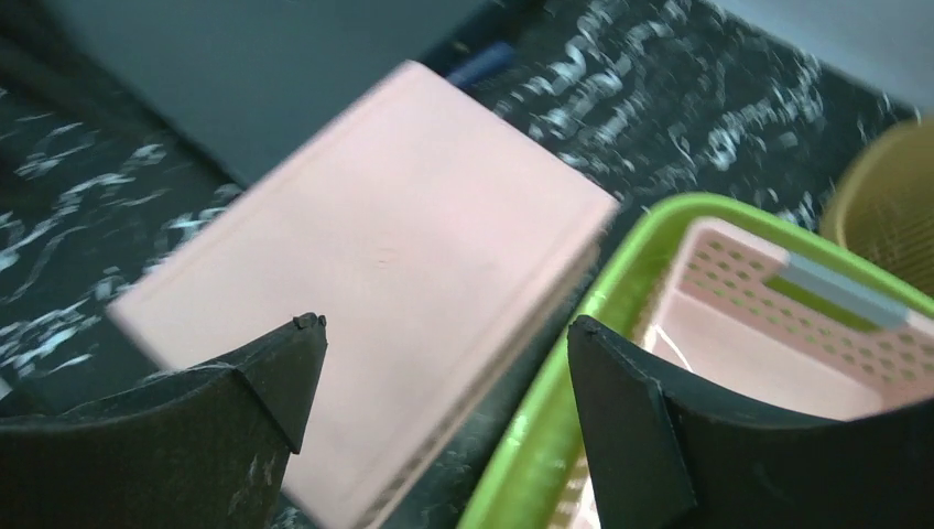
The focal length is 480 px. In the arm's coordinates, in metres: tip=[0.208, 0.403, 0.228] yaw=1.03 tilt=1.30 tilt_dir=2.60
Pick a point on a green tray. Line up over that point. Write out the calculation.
Green tray: at (513, 465)
Spot straight below the gripper: (449, 397)
Gap right in the picture ≈ 0.038 m
Gap up in the picture ≈ -0.034 m
Picture right, in the arm's axes = (cos(yaw), sin(yaw)) = (cos(1.03), sin(1.03)) = (0.515, 0.857)
Picture up, in the arm's axes = (-sin(yaw), cos(yaw)) = (-0.857, 0.515)
Move = gap right × picture right + gap up × picture up = 0.038 × (0.515, 0.857) + (-0.034) × (-0.857, 0.515) = (0.049, 0.015) m
Target = tip + move = (0.208, 0.403) + (0.049, 0.015) = (0.257, 0.418) m
Length of the move = √(0.049² + 0.015²) = 0.051 m
Lined up already (within 0.02 m)? 0.051 ≥ 0.02, so no
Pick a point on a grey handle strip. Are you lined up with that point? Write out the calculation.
Grey handle strip: at (808, 274)
Spot straight below the gripper: (449, 397)
Gap right in the picture ≈ 0.233 m
Gap up in the picture ≈ 0.077 m
Picture right, in the arm's axes = (cos(yaw), sin(yaw)) = (cos(1.03), sin(1.03)) = (0.515, 0.857)
Picture up, in the arm's axes = (-sin(yaw), cos(yaw)) = (-0.857, 0.515)
Move = gap right × picture right + gap up × picture up = 0.233 × (0.515, 0.857) + 0.077 × (-0.857, 0.515) = (0.054, 0.239) m
Target = tip + move = (0.208, 0.403) + (0.054, 0.239) = (0.262, 0.642) m
Length of the move = √(0.054² + 0.239²) = 0.245 m
Lined up (within 0.02 m)? 0.245 ≥ 0.02, so no
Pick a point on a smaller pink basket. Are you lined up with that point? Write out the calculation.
Smaller pink basket: at (763, 322)
Spot straight below the gripper: (449, 397)
Gap right in the picture ≈ 0.239 m
Gap up in the picture ≈ 0.065 m
Picture right, in the arm's axes = (cos(yaw), sin(yaw)) = (cos(1.03), sin(1.03)) = (0.515, 0.857)
Picture up, in the arm's axes = (-sin(yaw), cos(yaw)) = (-0.857, 0.515)
Move = gap right × picture right + gap up × picture up = 0.239 × (0.515, 0.857) + 0.065 × (-0.857, 0.515) = (0.067, 0.238) m
Target = tip + move = (0.208, 0.403) + (0.067, 0.238) = (0.275, 0.641) m
Length of the move = √(0.067² + 0.238²) = 0.247 m
Lined up (within 0.02 m)? 0.247 ≥ 0.02, so no
